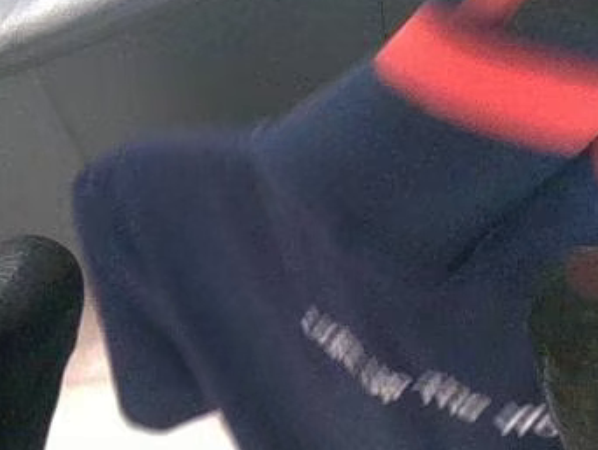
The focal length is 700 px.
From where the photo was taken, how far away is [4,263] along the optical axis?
0.272 ft

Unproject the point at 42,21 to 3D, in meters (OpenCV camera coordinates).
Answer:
(-0.245, -0.194, 0.666)

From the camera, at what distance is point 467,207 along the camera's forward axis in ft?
0.43

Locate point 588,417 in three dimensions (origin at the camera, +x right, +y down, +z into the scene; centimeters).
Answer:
(3.5, 2.3, 8.7)

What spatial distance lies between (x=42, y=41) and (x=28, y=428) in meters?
0.66

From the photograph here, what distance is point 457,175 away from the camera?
0.13 metres

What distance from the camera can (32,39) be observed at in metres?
0.66

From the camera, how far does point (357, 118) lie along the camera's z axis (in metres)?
0.13

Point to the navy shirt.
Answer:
(392,361)

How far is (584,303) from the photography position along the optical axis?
0.285 ft

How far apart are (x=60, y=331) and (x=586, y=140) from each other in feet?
0.29

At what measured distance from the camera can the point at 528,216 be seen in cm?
13.1

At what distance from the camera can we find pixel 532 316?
0.327ft
